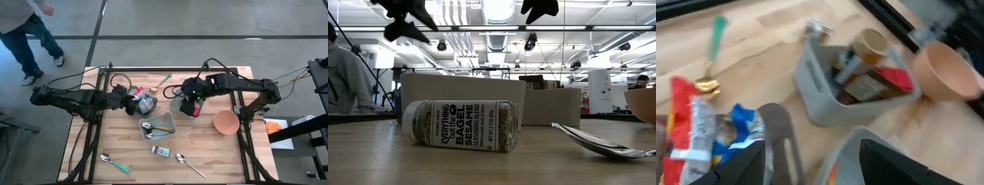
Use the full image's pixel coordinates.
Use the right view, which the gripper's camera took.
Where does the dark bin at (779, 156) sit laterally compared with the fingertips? left: 2.7 cm
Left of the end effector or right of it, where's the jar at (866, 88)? right
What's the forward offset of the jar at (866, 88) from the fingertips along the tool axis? 26.1 cm
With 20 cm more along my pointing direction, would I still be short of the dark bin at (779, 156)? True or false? false
